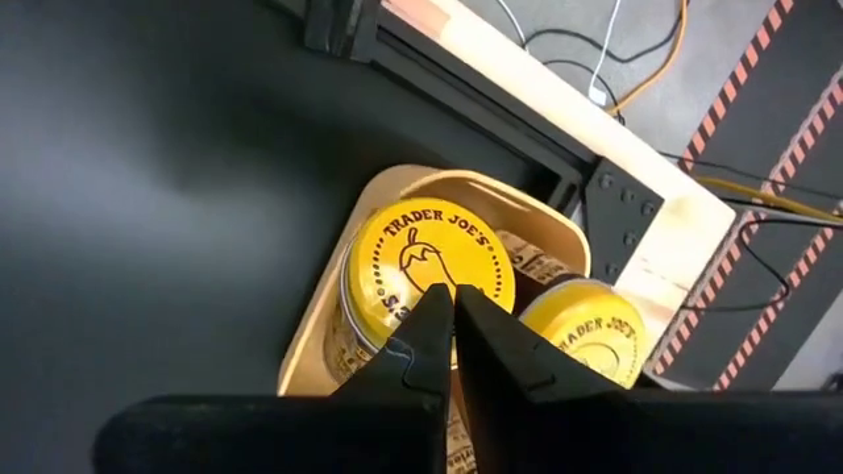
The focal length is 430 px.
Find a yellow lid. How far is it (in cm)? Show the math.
Position in the image: (426, 244)
Endpoints: (348, 286), (500, 243)
Apparent span = √((500 − 348)² + (286 − 243)²) = 158 px
Physical span ≈ 4.8 cm
Distance = focal length × physical span / apparent span = 430 × 4.8 / 158 = 13.1 cm
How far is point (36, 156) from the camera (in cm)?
15.6
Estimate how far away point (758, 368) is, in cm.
210.3
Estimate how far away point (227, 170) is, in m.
0.18
